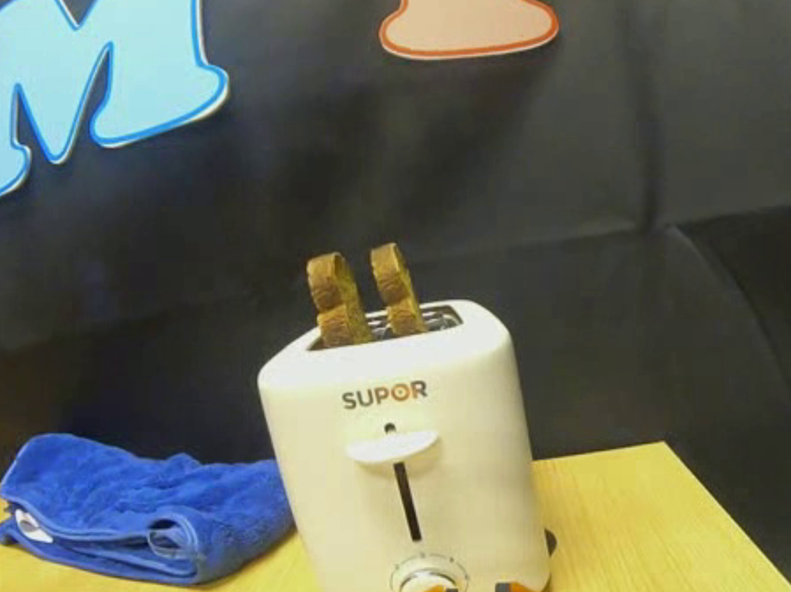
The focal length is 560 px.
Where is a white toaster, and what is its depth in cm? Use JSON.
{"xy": [391, 409], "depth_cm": 22.9}
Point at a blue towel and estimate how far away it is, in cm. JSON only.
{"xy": [173, 520], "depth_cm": 31.3}
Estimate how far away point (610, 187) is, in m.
0.46
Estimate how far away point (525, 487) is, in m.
0.26
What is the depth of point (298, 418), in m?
0.23
